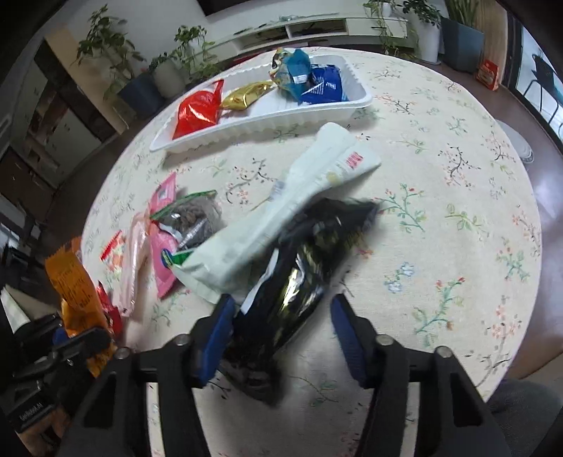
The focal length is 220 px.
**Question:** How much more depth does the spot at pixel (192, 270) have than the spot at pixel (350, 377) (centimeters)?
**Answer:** 2.4

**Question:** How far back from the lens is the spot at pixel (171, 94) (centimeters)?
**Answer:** 161.9

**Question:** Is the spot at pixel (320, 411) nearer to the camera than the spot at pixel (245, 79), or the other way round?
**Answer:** spot at pixel (320, 411)

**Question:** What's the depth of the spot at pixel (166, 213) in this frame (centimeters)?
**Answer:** 15.3

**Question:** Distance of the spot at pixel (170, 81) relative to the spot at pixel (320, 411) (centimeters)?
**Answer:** 248.9

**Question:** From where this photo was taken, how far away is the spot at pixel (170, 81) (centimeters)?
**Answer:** 147.4

